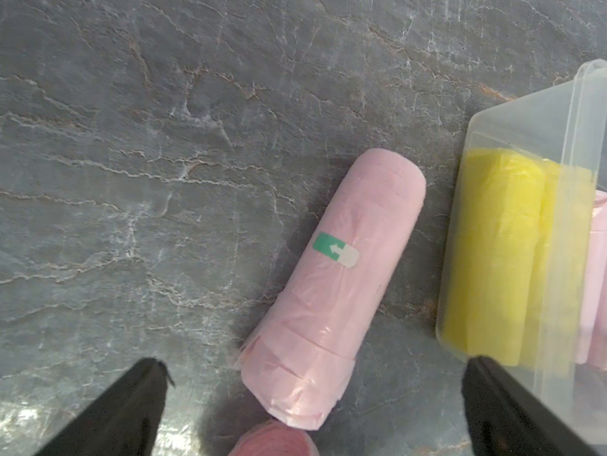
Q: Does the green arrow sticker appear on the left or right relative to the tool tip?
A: Right.
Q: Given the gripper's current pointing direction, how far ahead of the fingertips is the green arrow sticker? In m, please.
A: Approx. 0.084 meters.
